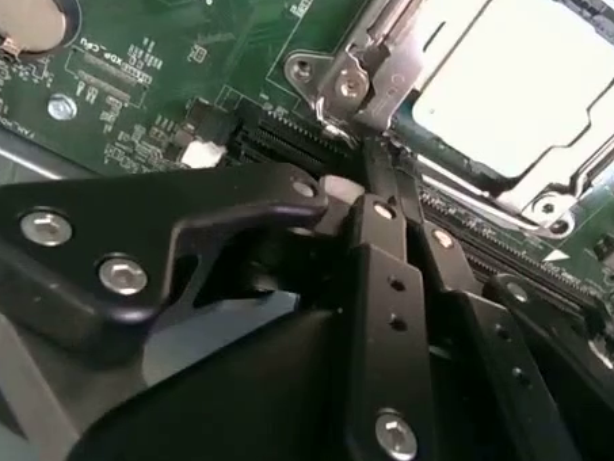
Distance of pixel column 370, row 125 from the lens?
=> Roughly 14.3 centimetres from the viewpoint.
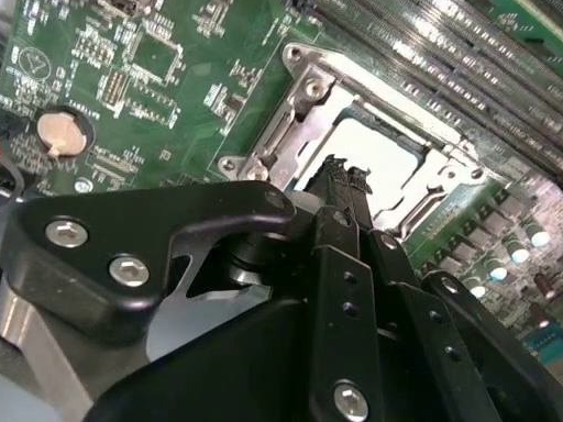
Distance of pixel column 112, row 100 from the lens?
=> Roughly 18.2 centimetres from the viewpoint.
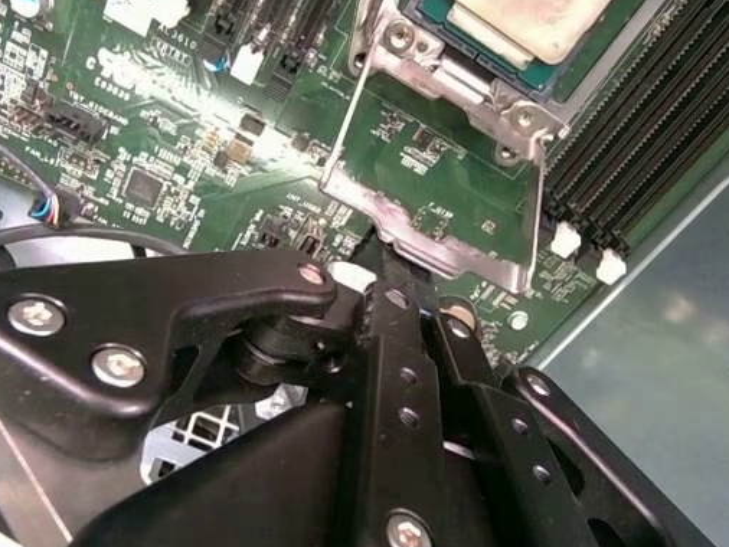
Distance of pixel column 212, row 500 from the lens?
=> Roughly 6.1 centimetres from the viewpoint.
